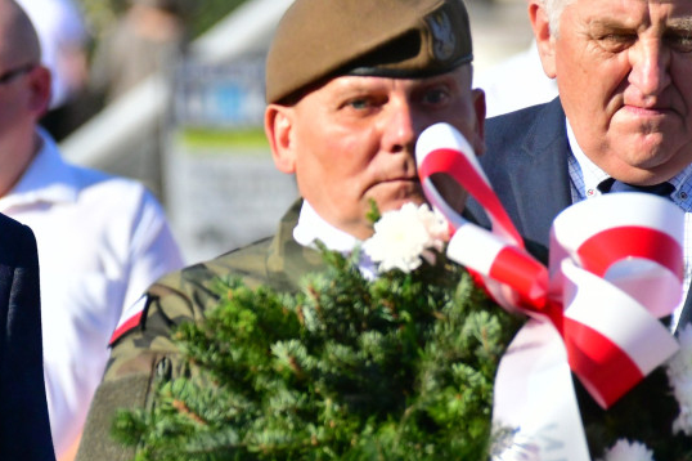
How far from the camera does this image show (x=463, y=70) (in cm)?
576

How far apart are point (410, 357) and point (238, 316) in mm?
243

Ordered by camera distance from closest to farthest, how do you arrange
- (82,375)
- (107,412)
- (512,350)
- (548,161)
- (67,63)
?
(512,350), (107,412), (548,161), (82,375), (67,63)

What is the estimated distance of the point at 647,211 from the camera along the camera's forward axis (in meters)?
4.35

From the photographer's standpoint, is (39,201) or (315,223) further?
(39,201)

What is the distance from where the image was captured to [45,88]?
9644mm

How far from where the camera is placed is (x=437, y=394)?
4.15m

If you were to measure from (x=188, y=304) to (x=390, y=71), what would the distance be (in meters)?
0.50

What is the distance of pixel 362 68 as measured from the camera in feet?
18.5

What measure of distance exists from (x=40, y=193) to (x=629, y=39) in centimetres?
372

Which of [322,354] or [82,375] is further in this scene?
[82,375]

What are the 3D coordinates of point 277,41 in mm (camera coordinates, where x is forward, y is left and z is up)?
(5902, 116, 316)

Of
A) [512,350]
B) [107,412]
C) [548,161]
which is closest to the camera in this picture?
[512,350]

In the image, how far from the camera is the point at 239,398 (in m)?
4.29

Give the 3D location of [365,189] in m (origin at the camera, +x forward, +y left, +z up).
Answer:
(5.67, -0.03, 0.07)

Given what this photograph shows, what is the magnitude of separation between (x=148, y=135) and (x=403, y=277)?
20.5 m

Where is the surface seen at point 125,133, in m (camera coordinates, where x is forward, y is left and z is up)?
(24.82, 1.56, 0.69)

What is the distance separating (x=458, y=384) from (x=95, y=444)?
44.4 inches

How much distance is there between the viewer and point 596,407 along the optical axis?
429 centimetres

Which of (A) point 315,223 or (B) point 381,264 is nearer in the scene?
(B) point 381,264

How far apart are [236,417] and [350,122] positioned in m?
1.46

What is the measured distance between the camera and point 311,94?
18.8 feet

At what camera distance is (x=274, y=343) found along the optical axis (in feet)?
14.2
